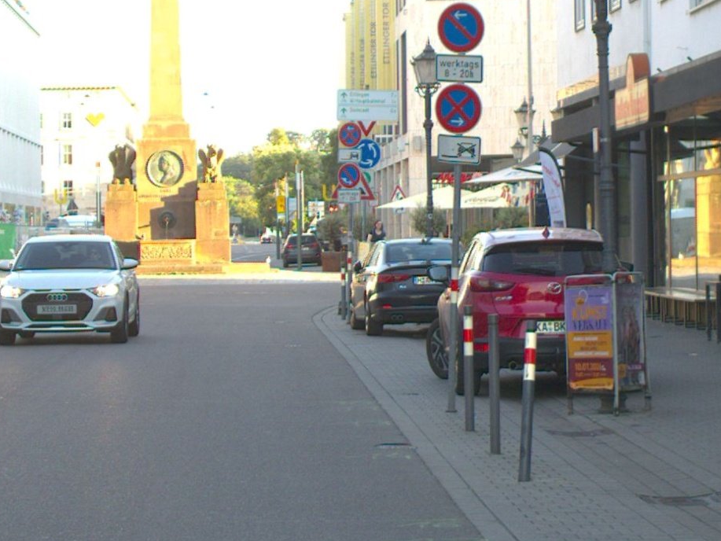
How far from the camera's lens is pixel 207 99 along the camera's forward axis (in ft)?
257

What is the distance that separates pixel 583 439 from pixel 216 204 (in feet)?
191

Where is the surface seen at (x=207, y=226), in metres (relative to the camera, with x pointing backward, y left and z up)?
(-77.92, 4.42, 1.27)

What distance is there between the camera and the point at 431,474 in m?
17.1

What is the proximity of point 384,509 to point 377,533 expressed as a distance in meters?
0.98

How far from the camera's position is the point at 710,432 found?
20560mm

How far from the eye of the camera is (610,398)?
80.3 feet

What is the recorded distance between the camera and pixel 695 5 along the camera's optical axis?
4151cm

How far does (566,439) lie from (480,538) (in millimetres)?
6396

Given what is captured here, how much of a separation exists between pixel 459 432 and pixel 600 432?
1.19m

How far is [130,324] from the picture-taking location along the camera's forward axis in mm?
35903

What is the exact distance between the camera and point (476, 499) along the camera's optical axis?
15636 millimetres

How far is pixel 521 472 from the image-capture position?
17.4 metres

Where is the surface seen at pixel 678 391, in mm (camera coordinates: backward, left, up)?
(-25163, -2964, -1114)

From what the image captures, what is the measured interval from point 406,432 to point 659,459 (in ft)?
8.20

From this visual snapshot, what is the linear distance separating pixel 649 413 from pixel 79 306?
1478 cm

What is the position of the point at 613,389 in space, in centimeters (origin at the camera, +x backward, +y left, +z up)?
(-2252, -211, -98)

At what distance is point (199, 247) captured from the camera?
77.0m
